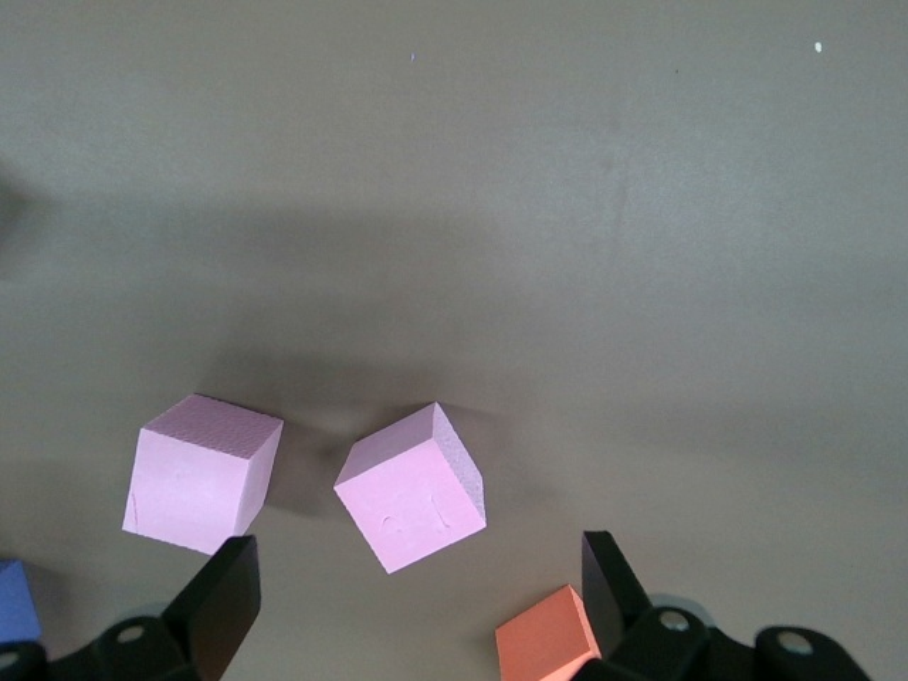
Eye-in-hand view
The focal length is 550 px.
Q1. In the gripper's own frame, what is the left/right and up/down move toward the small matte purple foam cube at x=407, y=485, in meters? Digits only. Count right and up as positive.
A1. (-0.014, -0.031)

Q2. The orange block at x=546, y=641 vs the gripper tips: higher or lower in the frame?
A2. lower

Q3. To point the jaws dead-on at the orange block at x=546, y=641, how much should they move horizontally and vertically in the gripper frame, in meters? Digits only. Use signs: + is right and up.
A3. (0.068, -0.147)

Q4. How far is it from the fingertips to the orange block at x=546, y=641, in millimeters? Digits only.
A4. 228

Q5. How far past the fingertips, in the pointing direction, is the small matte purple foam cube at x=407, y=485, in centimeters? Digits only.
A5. 12.6

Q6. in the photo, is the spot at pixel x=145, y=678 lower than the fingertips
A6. yes

